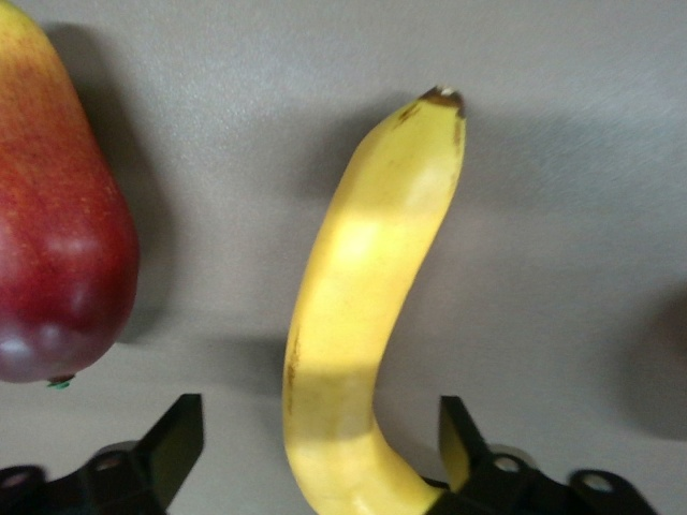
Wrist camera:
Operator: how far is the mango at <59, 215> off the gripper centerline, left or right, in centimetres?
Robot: Left: 7.3 centimetres.
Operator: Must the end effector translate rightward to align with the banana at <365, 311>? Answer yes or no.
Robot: Yes.
